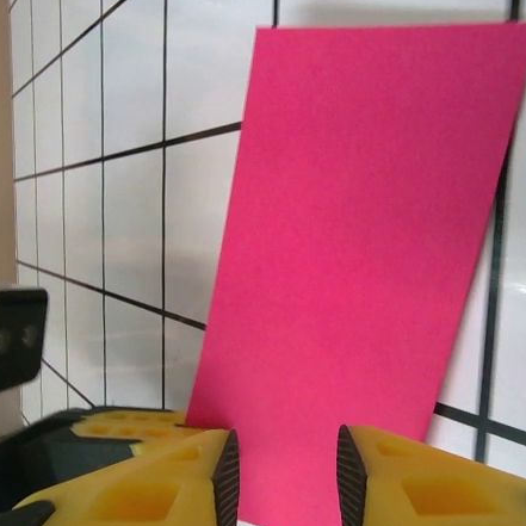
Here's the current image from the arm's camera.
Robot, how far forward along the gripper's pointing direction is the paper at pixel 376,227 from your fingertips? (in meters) About 0.082 m
